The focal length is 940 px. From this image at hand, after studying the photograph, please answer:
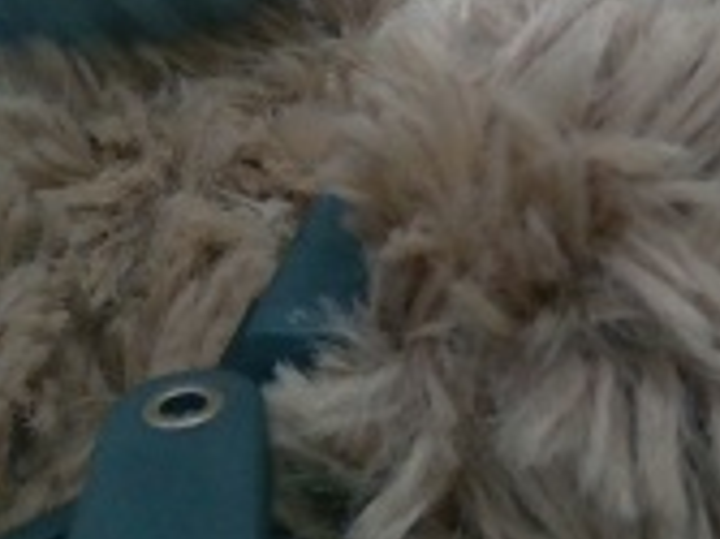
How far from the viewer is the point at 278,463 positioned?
0.248 ft

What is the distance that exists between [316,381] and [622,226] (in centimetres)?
2.7

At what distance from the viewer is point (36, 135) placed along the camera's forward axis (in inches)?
4.30

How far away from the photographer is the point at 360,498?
7.3cm

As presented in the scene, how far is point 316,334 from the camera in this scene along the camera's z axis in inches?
3.03

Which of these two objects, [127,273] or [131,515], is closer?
[131,515]

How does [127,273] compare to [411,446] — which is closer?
[411,446]

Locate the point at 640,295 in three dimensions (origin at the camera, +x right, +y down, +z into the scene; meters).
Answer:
(0.020, 0.002, 0.066)

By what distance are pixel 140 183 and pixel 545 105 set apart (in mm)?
49

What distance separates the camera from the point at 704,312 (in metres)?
0.065

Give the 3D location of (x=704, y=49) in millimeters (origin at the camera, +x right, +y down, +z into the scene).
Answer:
(28, -18, 71)

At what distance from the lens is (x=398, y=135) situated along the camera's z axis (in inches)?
3.04

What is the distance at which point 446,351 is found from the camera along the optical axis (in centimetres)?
7.2

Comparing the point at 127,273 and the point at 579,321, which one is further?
the point at 127,273

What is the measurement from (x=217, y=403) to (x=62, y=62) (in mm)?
64

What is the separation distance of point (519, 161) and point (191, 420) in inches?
1.23

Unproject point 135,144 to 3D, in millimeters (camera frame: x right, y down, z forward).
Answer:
(-24, -14, 107)

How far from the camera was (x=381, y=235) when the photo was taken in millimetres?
78

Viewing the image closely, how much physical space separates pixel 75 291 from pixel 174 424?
3.3 cm

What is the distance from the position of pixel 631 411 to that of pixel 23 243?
0.219 feet

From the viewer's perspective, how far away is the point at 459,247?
0.073 m
